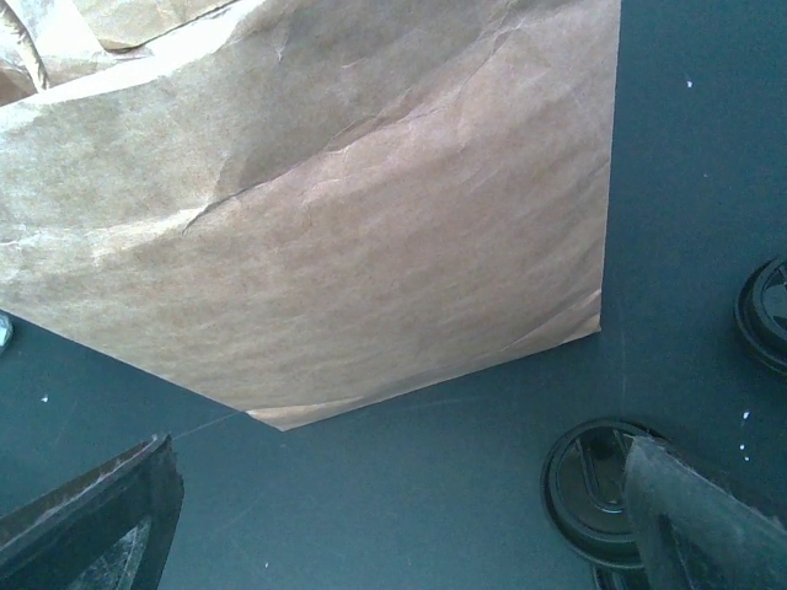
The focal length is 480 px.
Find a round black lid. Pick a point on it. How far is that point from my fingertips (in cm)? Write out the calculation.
Where the fingertips would meet: pixel (402, 464), depth: about 9.6 cm
Round black lid: pixel (760, 304), depth: about 29.0 cm
Ahead = object depth - fingertip depth = 29.0 - 9.6 = 19.4 cm
Right of the fingertips: about 22.4 cm
Down from the fingertips: about -2.9 cm
Straight-line distance = sqrt(ahead^2 + right^2 + down^2) = sqrt(19.4^2 + 22.4^2 + (-2.9)^2) = 29.8 cm
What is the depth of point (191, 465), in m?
0.400
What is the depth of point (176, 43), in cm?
11.0
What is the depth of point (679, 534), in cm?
7.9
